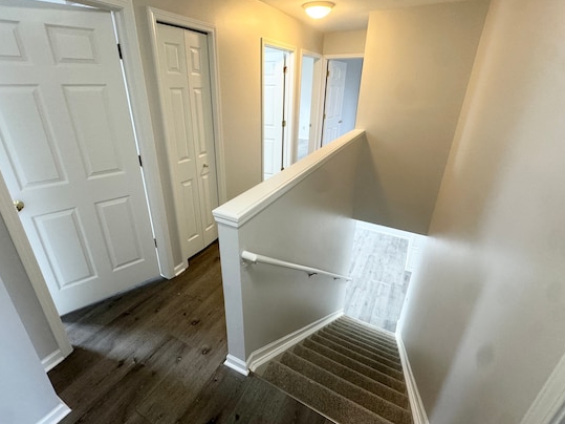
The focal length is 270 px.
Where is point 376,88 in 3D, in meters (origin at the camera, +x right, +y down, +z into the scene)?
(1.03, -1.37, 2.97)

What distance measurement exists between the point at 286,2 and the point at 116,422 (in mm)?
3343

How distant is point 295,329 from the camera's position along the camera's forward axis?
220 cm

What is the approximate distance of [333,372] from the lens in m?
2.01

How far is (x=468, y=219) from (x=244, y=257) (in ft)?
4.35

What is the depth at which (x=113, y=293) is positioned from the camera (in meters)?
2.01

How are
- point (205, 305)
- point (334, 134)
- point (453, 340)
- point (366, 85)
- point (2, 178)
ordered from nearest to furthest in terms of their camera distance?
point (2, 178)
point (453, 340)
point (205, 305)
point (366, 85)
point (334, 134)

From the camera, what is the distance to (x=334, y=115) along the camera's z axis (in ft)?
16.5

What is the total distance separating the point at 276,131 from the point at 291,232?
2505 mm

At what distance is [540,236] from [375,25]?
2.80m

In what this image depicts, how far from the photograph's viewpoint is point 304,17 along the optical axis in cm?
305

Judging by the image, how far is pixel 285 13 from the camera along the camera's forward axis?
9.45 feet

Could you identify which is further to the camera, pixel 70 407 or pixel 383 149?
pixel 383 149

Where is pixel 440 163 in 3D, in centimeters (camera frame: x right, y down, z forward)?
(166, -53, 294)

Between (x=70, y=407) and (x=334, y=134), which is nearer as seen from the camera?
(x=70, y=407)

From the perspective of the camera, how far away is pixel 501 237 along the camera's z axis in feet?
3.61

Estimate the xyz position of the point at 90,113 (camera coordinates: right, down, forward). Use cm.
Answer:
(-117, -60, 156)

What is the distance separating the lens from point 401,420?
168cm

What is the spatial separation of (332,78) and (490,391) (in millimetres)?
4432

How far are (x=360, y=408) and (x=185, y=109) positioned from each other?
2267 mm

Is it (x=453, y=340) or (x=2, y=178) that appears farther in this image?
(x=453, y=340)

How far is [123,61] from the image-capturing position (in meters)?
1.58

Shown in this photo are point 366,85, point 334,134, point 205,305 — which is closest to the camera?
point 205,305
